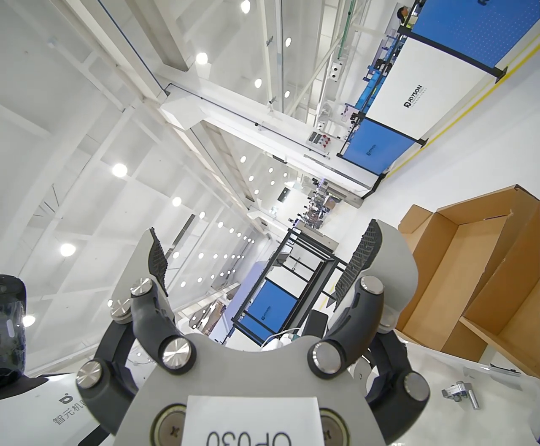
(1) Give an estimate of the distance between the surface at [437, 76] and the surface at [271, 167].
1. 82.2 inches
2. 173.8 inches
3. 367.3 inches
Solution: 2
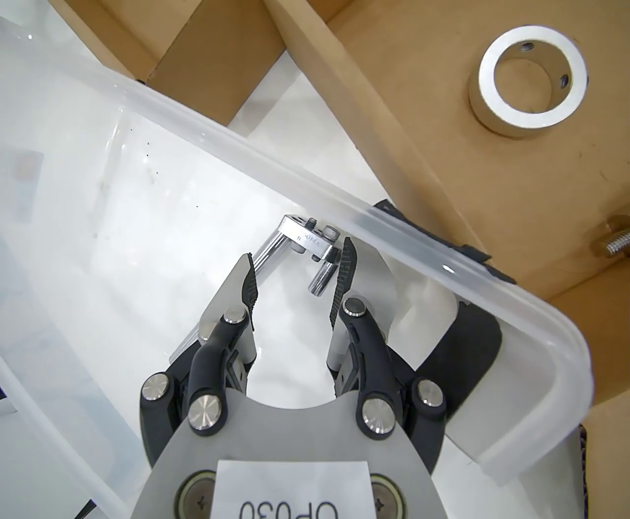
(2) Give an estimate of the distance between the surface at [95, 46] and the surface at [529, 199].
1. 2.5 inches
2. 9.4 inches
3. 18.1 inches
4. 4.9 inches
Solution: 2
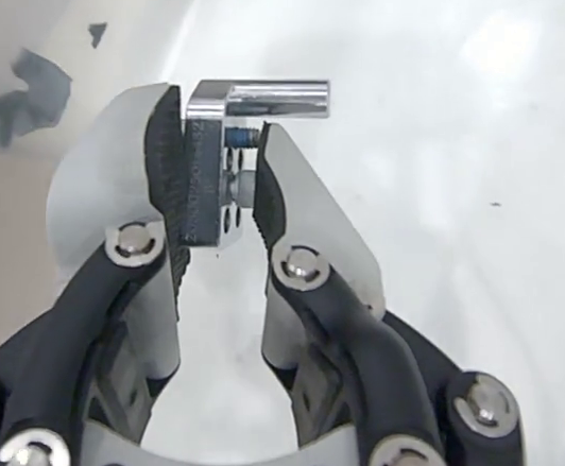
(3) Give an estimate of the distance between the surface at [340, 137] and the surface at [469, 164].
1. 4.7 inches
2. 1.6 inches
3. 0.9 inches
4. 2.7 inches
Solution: 2
